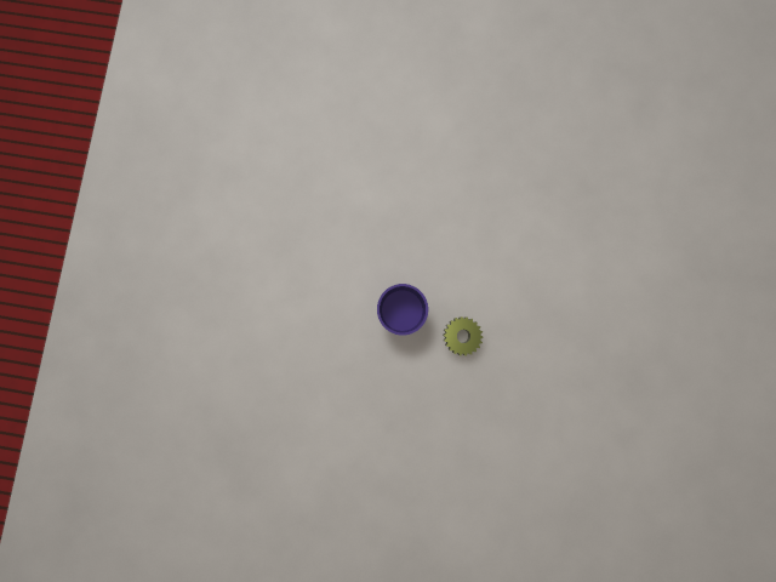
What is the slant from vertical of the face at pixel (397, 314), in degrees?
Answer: 90°
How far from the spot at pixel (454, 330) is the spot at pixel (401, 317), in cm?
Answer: 4cm
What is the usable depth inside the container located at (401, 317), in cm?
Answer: 2cm
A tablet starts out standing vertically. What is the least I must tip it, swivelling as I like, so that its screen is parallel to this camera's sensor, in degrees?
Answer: 85°
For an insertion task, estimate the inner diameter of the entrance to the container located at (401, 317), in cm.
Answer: 3cm
